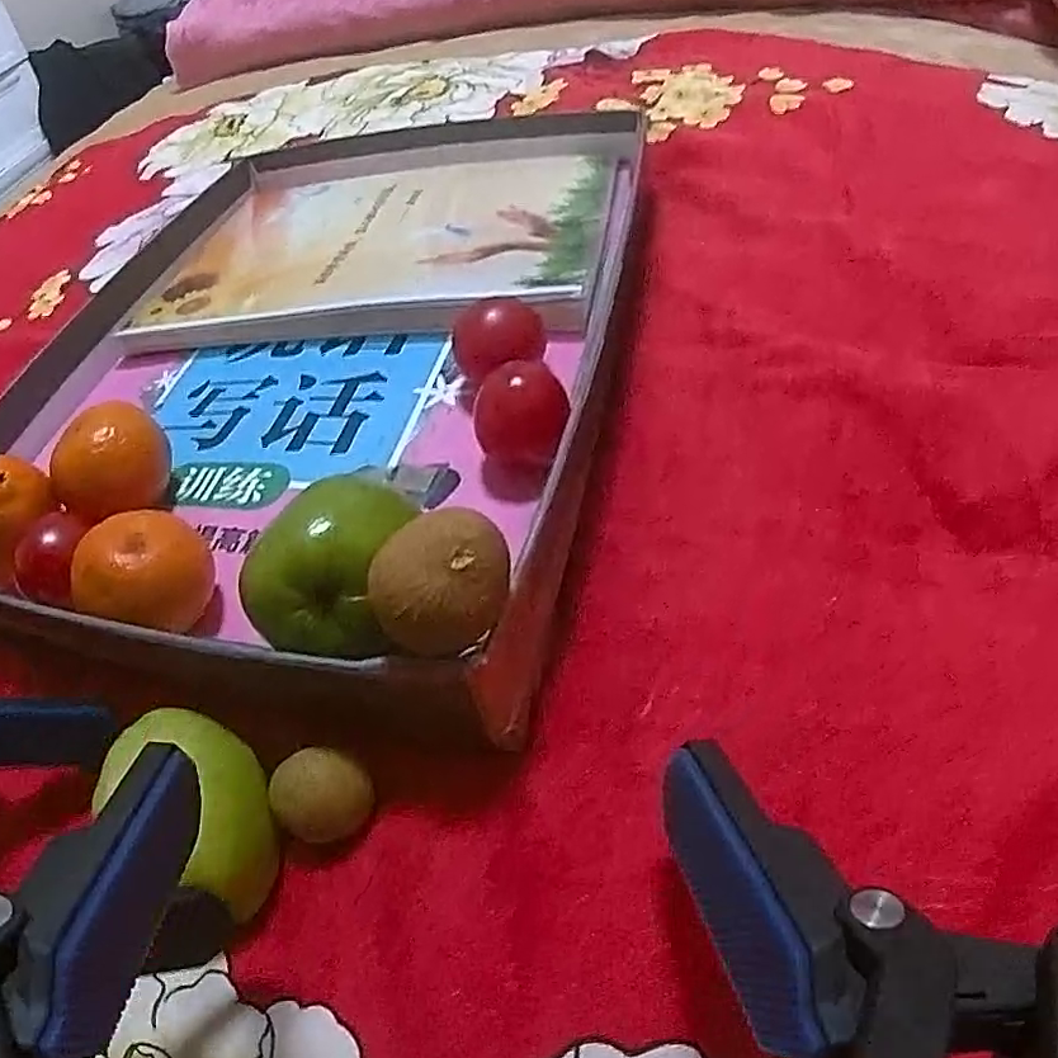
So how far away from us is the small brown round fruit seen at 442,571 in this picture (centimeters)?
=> ~13.3cm
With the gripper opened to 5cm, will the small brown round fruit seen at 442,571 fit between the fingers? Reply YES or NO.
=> YES
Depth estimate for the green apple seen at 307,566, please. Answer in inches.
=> ~6.1in
